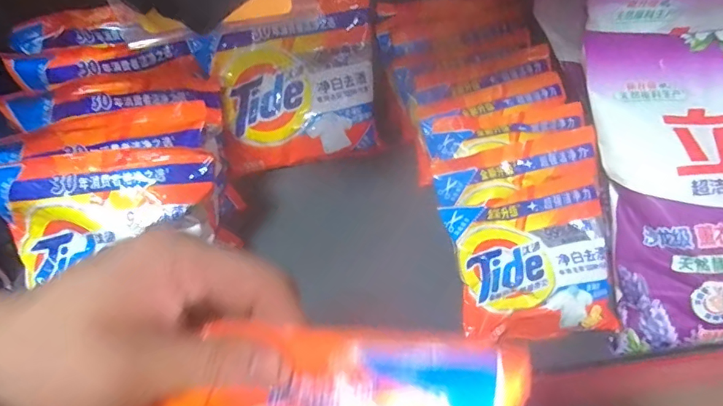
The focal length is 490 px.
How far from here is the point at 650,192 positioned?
43.6 cm

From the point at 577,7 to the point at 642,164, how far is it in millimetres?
201

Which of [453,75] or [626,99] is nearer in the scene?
[626,99]

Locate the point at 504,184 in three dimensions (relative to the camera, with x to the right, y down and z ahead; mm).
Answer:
(141, -18, 478)

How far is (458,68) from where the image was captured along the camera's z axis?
1.789ft

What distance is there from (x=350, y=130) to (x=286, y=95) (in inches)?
3.35

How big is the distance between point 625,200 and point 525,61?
19.0cm

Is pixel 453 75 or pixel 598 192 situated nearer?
pixel 598 192

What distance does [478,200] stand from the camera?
0.482 m

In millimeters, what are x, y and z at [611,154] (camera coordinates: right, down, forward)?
(231, -45, 450)

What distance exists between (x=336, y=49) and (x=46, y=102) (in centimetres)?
29.8

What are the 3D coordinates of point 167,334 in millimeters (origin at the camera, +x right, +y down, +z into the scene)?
(-68, 46, 171)

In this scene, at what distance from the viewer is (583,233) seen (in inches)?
17.94

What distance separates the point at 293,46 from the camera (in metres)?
0.550

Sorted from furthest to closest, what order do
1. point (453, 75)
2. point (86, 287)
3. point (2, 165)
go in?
point (453, 75) > point (2, 165) > point (86, 287)

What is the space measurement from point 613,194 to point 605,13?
179mm

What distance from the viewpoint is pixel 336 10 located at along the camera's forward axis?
1.780 feet

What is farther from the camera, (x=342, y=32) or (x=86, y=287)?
(x=342, y=32)

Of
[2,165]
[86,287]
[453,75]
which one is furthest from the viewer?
[453,75]

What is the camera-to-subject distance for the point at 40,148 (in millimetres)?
422

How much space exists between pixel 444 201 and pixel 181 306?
1.129 feet

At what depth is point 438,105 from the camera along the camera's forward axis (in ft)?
1.728

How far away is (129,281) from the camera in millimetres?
169
